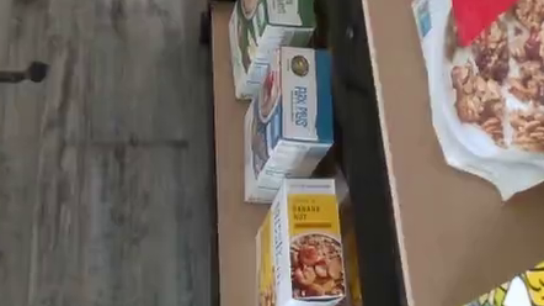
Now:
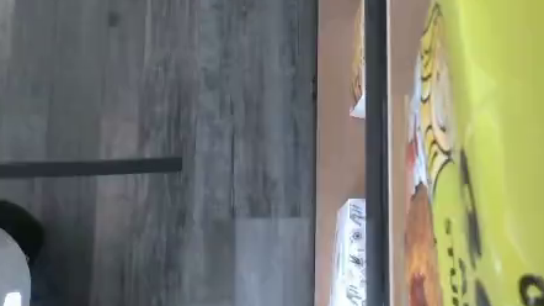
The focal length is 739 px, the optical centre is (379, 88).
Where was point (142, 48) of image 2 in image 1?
[26, 286]
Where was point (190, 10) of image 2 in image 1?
[79, 241]
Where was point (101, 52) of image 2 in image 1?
out of view
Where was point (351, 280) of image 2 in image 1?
out of view
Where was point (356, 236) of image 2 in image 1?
out of view
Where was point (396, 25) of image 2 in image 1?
[411, 255]
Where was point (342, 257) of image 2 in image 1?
out of view
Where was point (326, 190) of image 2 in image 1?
out of view
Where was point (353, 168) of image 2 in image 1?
out of view
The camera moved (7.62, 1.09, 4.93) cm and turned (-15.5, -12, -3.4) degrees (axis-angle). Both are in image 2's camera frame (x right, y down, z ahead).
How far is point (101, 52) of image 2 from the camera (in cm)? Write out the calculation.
Match in image 1: out of view, so can't triangulate
Depth ≈ 99.6 cm
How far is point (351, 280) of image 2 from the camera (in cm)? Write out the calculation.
Match in image 1: out of view, so can't triangulate
Depth ≈ 71.7 cm
